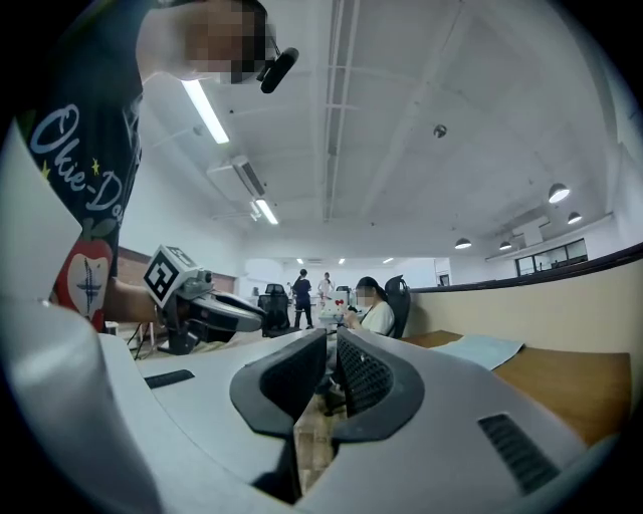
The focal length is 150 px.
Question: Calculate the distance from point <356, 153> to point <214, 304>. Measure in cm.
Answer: approx 306.7 centimeters

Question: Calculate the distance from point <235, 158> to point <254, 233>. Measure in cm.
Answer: approx 291.5 centimeters

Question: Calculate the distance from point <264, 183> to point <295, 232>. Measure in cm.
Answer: approx 185.7 centimeters

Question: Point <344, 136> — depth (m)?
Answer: Looks like 2.110 meters.

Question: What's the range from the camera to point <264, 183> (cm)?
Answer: Estimated at 295.3 centimeters.

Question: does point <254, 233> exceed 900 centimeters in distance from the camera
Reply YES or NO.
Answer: NO

